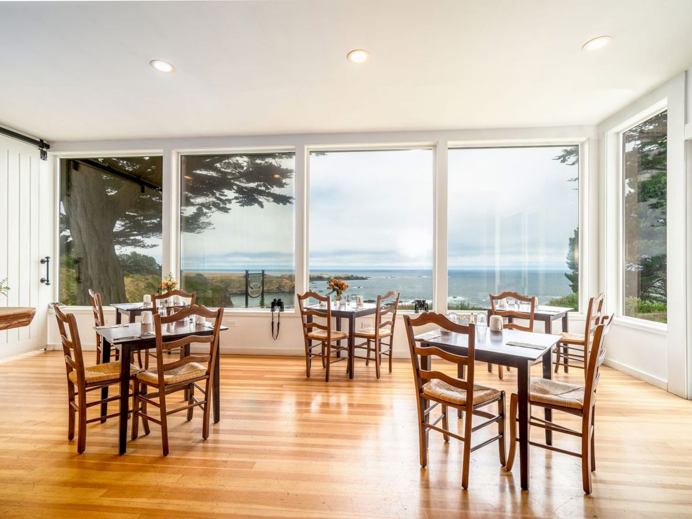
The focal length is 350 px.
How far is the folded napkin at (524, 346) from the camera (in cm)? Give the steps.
Edge pixels: (506, 342), (545, 348)
Real span ≈ 28.7 cm
Apparent span = √((545 − 506)² + (348 − 342)²) = 39 px
Depth = focal length × real span ÷ apparent span = 350 × 28.7 ÷ 39 = 257.6 cm
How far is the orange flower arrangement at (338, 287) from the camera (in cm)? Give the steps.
Edge pixels: (329, 279), (344, 293)
Real span ≈ 29.9 cm
Apparent span = √((344 − 329)² + (293 − 279)²) = 21 px
Depth = focal length × real span ÷ apparent span = 350 × 29.9 ÷ 21 = 498.3 cm
